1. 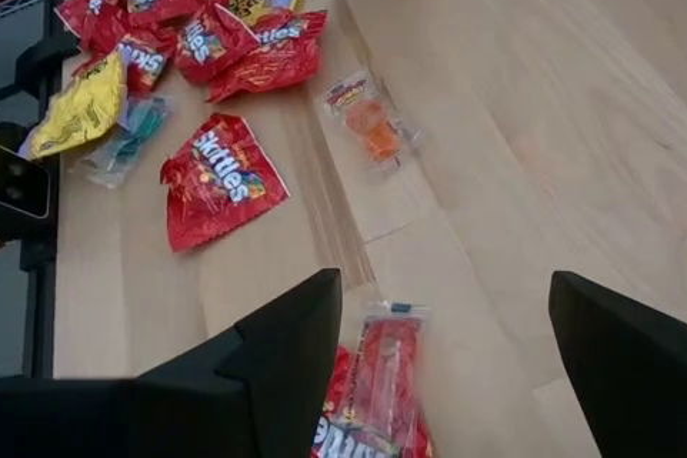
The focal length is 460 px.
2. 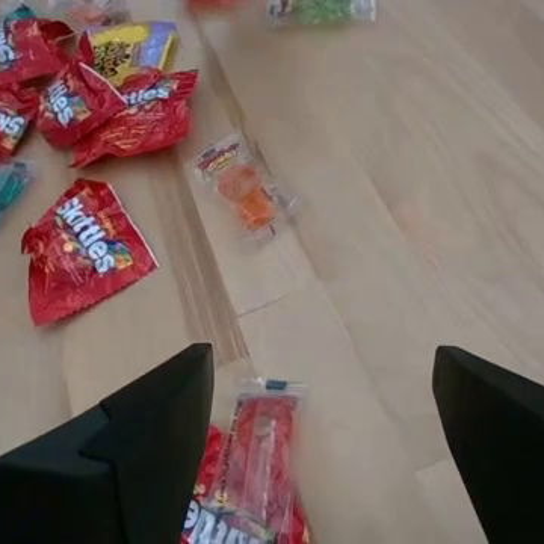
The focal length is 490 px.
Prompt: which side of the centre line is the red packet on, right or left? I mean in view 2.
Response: left

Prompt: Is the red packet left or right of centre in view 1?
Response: left

